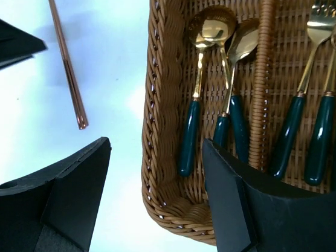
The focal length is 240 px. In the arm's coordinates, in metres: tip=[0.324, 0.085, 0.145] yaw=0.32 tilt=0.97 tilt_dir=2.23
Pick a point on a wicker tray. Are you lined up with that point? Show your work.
Wicker tray: at (157, 78)
Spot straight below the gripper: (208, 132)
Gap right in the picture ≈ -0.034 m
Gap up in the picture ≈ 0.053 m
Picture right, in the arm's axes = (cos(yaw), sin(yaw)) = (cos(0.32), sin(0.32)) = (0.949, 0.315)
Picture up, in the arm's axes = (-sin(yaw), cos(yaw)) = (-0.315, 0.949)
Move = gap right × picture right + gap up × picture up = -0.034 × (0.949, 0.315) + 0.053 × (-0.315, 0.949) = (-0.049, 0.040) m
New position = tip + move = (0.324, 0.085) + (-0.049, 0.040) = (0.275, 0.125) m
Distance to move = √((-0.049)² + 0.040²) = 0.063 m
Lined up (within 0.02 m)? 0.063 ≥ 0.02, so no
